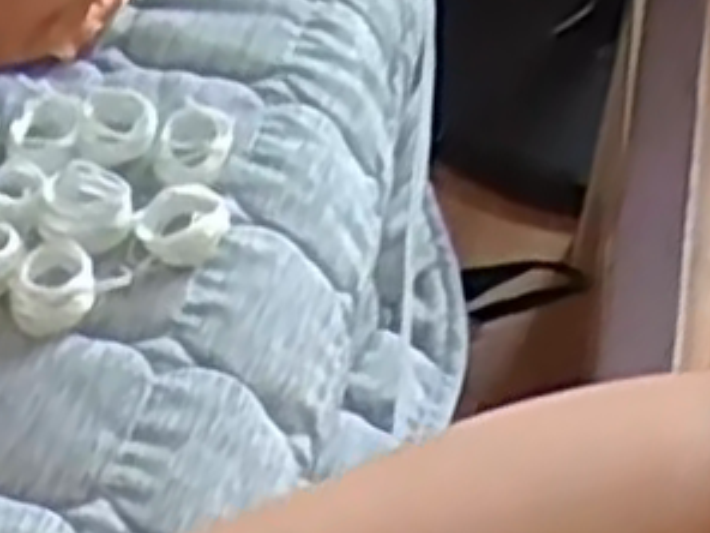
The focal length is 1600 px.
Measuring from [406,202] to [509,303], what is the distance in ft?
1.894

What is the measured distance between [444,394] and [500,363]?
0.641 m

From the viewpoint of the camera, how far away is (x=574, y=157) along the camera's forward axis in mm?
1794

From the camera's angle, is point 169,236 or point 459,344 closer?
point 169,236

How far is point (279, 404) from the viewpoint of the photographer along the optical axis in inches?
20.18

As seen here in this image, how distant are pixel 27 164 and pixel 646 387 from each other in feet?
0.724

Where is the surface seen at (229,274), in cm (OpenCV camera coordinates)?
(-4.1, 0.3, 52.1)

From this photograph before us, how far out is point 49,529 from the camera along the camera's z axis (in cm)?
44.8

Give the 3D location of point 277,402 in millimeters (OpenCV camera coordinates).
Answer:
(-25, 43, 512)

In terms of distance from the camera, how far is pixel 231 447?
484mm

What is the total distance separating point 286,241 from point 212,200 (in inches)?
1.13

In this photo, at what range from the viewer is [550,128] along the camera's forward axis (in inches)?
69.95

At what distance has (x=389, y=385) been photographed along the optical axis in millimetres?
788

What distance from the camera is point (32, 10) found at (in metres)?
0.611

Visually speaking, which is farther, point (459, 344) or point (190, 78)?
point (459, 344)

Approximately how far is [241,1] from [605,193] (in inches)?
33.56

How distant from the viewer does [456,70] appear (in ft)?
5.763

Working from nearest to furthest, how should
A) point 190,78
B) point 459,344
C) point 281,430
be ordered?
1. point 281,430
2. point 190,78
3. point 459,344

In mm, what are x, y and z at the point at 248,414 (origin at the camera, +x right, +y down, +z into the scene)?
(-33, 46, 496)

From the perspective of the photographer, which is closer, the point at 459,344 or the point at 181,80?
the point at 181,80

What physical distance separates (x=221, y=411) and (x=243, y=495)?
0.088ft

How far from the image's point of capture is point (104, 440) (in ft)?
1.540

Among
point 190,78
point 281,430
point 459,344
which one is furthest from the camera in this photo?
point 459,344
